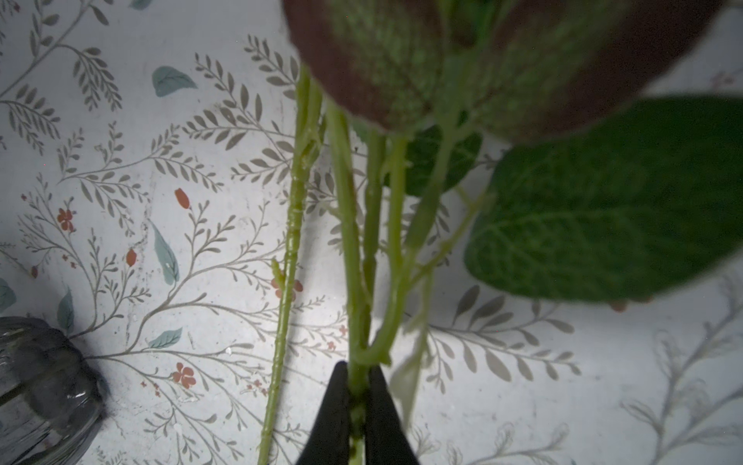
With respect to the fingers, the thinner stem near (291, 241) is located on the left.
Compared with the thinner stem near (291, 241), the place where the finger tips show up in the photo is lower.
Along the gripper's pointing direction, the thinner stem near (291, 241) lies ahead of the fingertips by 4 centimeters.
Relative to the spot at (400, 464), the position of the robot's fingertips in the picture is higher.
